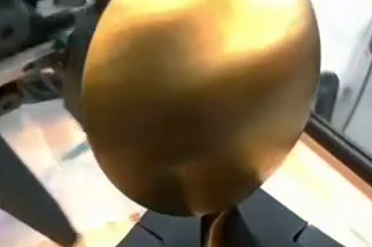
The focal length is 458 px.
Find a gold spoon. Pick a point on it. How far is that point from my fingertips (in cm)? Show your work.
Where the fingertips would meet: pixel (215, 184), depth ~ 10.9 cm
Gold spoon: pixel (203, 75), depth ~ 6.8 cm
Ahead = object depth - fingertip depth = 6.8 - 10.9 = -4.1 cm
Right of the fingertips ~ -0.6 cm
Down from the fingertips ~ -2.3 cm
Distance = sqrt(ahead**2 + right**2 + down**2) = sqrt((-4.1)**2 + (-0.6)**2 + (-2.3)**2) = 4.7 cm
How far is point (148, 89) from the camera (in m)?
0.069
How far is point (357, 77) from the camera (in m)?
2.612
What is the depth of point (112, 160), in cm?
7.4
